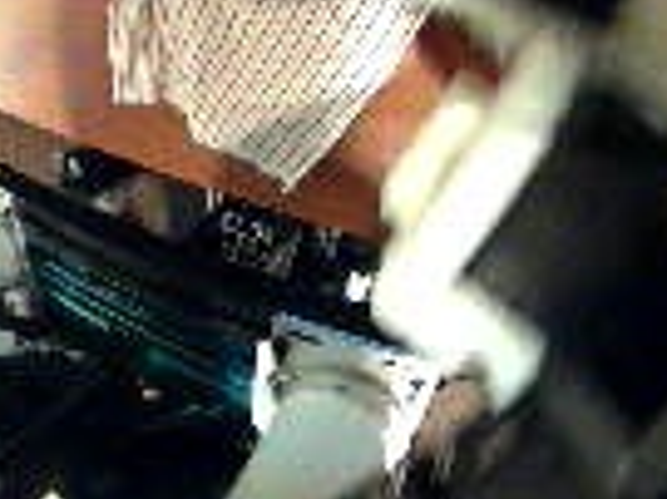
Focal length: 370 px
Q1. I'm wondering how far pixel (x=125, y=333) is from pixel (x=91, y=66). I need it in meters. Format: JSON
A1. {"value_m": 0.296}

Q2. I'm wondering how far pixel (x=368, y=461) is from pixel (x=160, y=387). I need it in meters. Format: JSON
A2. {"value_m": 0.263}

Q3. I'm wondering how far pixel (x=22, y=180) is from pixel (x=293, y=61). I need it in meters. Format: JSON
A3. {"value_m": 0.444}

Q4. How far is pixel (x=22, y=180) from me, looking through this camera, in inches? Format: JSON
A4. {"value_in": 14.9}

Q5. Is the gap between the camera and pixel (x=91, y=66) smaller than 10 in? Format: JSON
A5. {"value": true}

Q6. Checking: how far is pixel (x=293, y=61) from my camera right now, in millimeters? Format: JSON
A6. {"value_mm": 138}

